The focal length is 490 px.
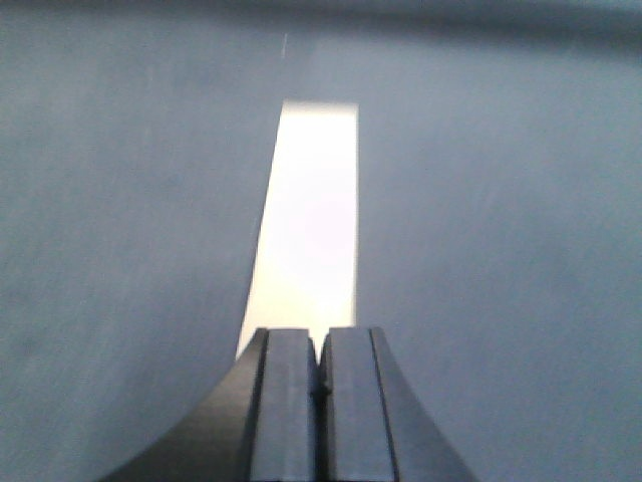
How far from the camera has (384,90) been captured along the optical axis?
0.728 metres

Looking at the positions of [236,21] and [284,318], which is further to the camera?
[236,21]

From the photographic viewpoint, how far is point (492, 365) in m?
0.413

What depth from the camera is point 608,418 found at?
1.278ft

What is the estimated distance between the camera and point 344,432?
0.089 m

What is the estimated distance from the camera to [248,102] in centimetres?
66.4

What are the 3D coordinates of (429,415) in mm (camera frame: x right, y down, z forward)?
(83, 133, 349)

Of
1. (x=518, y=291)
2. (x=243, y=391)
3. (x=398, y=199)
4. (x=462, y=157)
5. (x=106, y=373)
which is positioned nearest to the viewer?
(x=243, y=391)

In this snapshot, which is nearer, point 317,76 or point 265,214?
point 265,214

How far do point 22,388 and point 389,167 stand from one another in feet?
1.405

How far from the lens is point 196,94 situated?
666 mm

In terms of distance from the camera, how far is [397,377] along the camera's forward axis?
0.351 feet

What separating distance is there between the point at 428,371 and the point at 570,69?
2.080 feet

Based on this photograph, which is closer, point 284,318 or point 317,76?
point 284,318

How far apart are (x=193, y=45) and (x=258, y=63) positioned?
0.107 meters

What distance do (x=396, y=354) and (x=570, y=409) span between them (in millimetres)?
137

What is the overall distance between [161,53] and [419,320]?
54.6cm

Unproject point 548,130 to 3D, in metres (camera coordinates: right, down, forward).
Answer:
(0.330, -0.130, 0.696)

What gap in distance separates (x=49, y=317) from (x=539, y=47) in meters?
0.773

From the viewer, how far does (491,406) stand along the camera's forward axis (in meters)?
0.387

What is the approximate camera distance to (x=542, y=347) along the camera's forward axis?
1.412 ft

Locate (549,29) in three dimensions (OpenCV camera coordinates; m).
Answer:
(0.366, -0.298, 0.767)

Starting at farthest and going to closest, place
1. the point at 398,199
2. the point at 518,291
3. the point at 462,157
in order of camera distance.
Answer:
1. the point at 462,157
2. the point at 398,199
3. the point at 518,291
